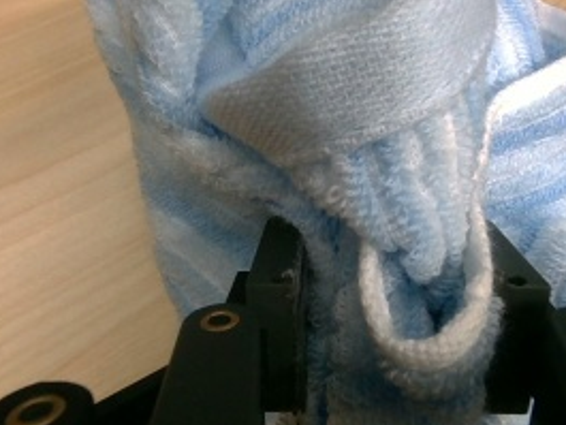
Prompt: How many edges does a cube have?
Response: A cube has 12 edges.

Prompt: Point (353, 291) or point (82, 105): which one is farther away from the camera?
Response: Point (82, 105).

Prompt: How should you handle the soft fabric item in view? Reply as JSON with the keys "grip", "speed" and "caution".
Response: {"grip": "firm pinch on a thick fold", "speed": "slow and steady", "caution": "avoid snagging the loops of the fabric"}

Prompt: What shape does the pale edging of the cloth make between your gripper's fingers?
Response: It curves into a U shape.

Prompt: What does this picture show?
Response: A crumpled blue and white terry towel lies on a light wooden surface, with your black gripper's fingers on either side of part of it.

